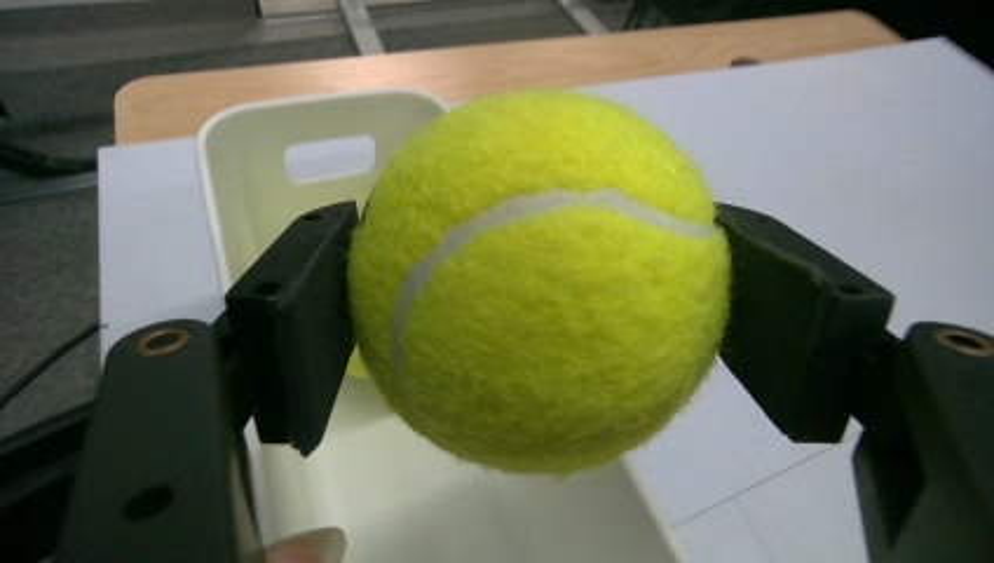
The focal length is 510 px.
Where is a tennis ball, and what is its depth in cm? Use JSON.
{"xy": [540, 282], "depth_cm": 7.4}
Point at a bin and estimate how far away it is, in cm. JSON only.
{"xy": [252, 151], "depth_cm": 22.4}
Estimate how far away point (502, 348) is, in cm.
7.6
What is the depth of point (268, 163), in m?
0.23
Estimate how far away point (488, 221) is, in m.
0.08
